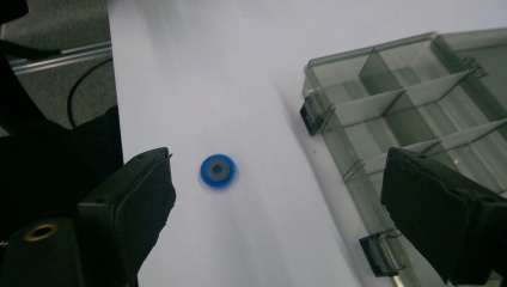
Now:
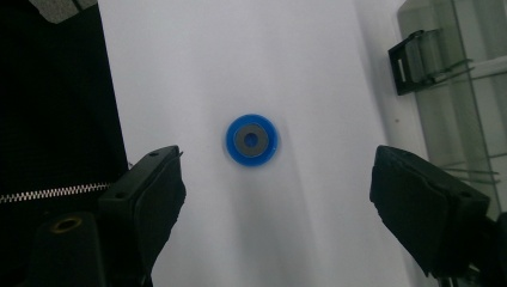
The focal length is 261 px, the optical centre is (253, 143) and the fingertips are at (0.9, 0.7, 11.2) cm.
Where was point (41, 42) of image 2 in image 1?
[61, 137]
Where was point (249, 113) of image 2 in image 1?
[216, 154]
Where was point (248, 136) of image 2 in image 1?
[215, 167]
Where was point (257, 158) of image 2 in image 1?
[222, 181]
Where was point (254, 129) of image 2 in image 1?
[220, 162]
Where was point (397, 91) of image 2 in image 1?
[310, 134]
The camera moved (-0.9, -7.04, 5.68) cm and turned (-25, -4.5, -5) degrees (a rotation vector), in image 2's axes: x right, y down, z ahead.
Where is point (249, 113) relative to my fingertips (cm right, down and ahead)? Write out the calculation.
In image 1: (216, 154)
Lens distortion: small
Corrected for the turn = (216, 154) rotated by (25, 4.5, 5) degrees = (239, 32)
Parallax in y = 32 - 113 = -81 px
Pixels from centre = 32 - 143 = -111 px
Depth = (focal length × move down - pixels from centre × move ahead) / parallax = (261 × (-7.04) - (-111) × 5.68) / (-81) = (-1837.44 - (-630.48)) / (-81) = -1206.96 / (-81) = 14.9 cm
Right of the camera = (x - centre x) × depth / focal length = (249 - 253) × 14.9 / 261 = -0.2 cm
Down from the camera = (y - centre y) × depth / focal length = (113 - 143) × 14.9 / 261 = -1.7 cm
Offset = (right, down, depth) - fingertips = (-0.2, -1.7, 14.9) - (0.9, 0.7, 11.2) = (-1.1, -2.4, 3.7) cm
Would the fingertips close on that exact spot? no
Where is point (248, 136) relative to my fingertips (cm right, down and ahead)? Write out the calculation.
In image 1: (215, 167)
Lens distortion: small
Corrected for the turn = (215, 167) rotated by (25, 4.5, 5) degrees = (238, 47)
Parallax in y = 47 - 136 = -89 px
Pixels from centre = 47 - 143 = -96 px
Depth = (focal length × move down - pixels from centre × move ahead) / parallax = (261 × (-7.04) - (-96) × 5.68) / (-89) = (-1837.44 - (-545.28)) / (-89) = -1292.16 / (-89) = 14.5 cm
Right of the camera = (x - centre x) × depth / focal length = (248 - 253) × 14.5 / 261 = -0.3 cm
Down from the camera = (y - centre y) × depth / focal length = (136 - 143) × 14.5 / 261 = -0.4 cm
Offset = (right, down, depth) - fingertips = (-0.3, -0.4, 14.5) - (0.9, 0.7, 11.2) = (-1.2, -1.1, 3.3) cm
Would the fingertips close on that exact spot? no
